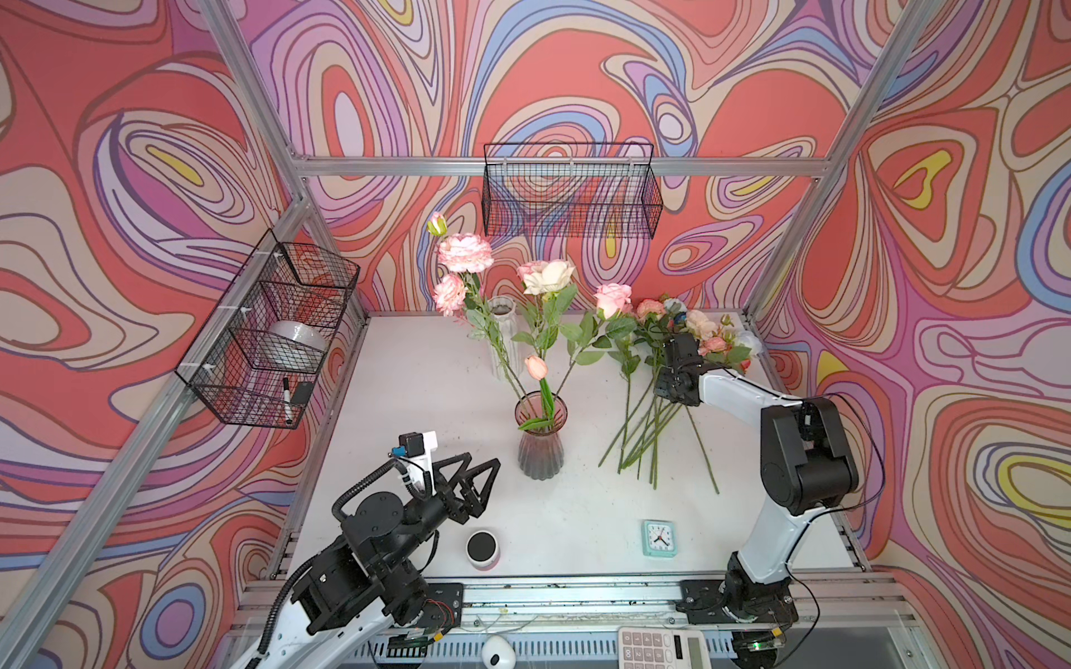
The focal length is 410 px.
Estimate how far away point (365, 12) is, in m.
0.738
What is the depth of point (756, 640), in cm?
72.4
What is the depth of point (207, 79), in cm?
70.4
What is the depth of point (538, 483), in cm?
88.9
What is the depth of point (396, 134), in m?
0.891
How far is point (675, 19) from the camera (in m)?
0.765
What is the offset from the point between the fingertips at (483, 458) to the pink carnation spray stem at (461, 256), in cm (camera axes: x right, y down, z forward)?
-1.8, -31.1, -9.6
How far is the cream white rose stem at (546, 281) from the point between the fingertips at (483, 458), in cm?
31.4
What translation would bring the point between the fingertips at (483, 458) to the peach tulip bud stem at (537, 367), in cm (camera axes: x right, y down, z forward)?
8.9, -14.9, 5.0
